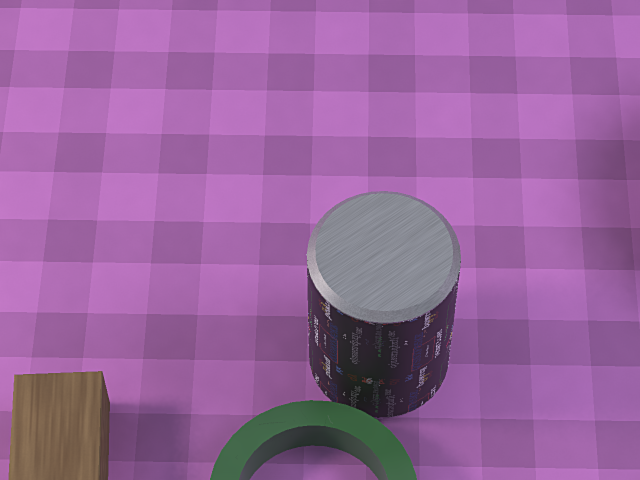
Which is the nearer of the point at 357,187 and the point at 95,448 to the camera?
the point at 95,448

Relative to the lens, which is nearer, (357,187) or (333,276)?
(333,276)

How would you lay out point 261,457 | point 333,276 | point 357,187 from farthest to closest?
point 357,187 → point 261,457 → point 333,276

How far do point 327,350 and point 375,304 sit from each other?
58mm

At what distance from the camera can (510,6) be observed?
1.059 m

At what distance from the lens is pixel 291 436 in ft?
2.929

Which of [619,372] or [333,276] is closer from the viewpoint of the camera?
[333,276]

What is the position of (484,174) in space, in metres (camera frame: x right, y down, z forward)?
(0.093, -0.037, 0.995)

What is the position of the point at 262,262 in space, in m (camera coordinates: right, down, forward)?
(-0.032, 0.012, 0.965)

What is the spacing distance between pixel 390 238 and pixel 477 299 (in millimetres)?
125

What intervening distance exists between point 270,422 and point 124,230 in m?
0.156

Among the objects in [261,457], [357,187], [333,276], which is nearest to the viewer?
[333,276]

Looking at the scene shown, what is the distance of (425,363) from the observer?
873mm

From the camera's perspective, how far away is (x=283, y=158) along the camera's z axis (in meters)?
1.001

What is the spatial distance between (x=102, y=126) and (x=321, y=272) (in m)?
0.235

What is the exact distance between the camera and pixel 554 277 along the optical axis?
959mm

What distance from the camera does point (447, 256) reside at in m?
0.837

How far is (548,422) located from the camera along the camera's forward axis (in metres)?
0.913

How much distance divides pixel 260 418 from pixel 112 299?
12.0 centimetres

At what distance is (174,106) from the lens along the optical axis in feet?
3.349

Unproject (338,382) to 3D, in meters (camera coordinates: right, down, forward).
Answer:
(0.009, 0.072, 0.891)

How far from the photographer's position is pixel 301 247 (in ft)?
3.181

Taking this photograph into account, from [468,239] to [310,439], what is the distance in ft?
0.500
